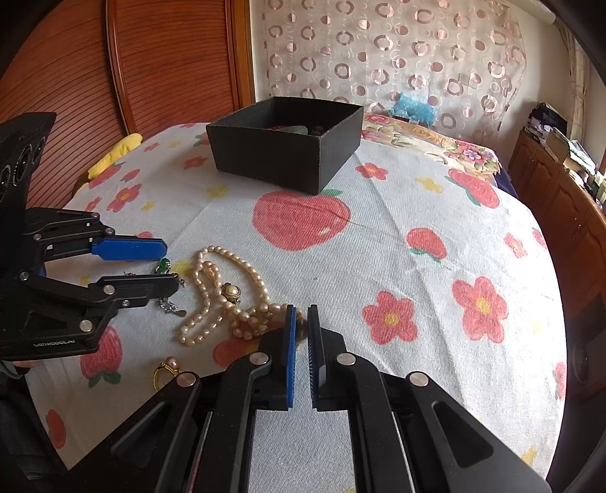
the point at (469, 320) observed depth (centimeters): 12.0
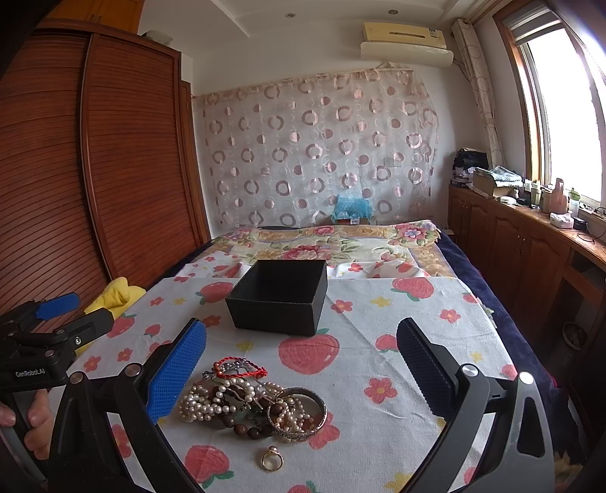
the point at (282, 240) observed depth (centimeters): 145.8
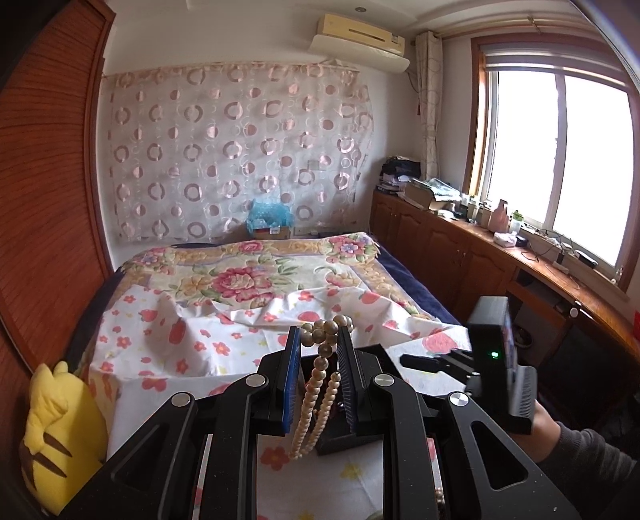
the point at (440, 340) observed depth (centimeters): 43.2
